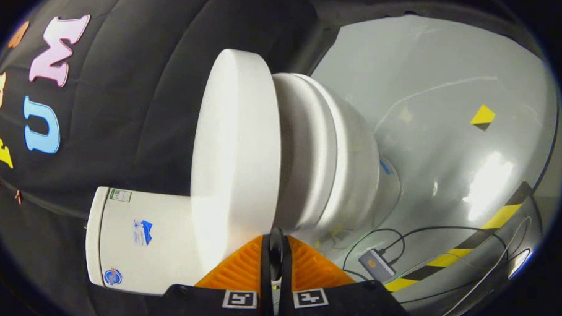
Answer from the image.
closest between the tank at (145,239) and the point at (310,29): the tank at (145,239)
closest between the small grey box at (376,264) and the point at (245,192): the point at (245,192)
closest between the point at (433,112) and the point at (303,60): the point at (433,112)
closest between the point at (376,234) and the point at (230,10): the point at (376,234)
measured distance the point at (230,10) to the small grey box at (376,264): 959 millimetres
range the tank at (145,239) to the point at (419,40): 941 millimetres
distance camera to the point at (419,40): 400 millimetres
